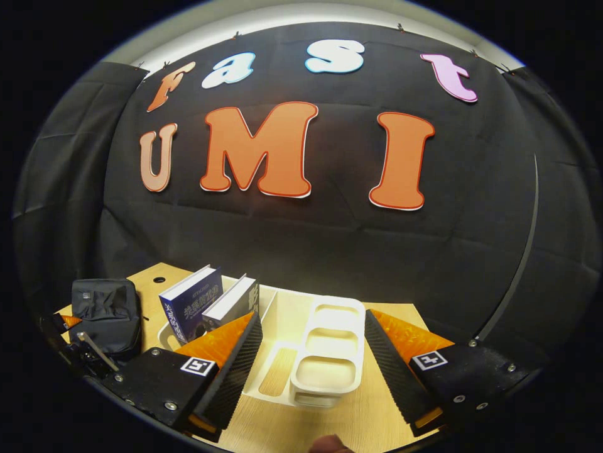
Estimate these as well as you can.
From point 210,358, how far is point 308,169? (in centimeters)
About 50.0 centimeters, straight-line.
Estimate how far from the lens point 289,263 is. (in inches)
I'd say 24.2 inches.
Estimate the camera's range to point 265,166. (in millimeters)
Its depth is about 522 millimeters.
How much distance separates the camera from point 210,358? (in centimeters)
7.5 centimeters, roughly.
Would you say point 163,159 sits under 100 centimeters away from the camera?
yes
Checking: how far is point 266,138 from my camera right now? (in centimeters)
Roughly 49.6 centimeters from the viewpoint.
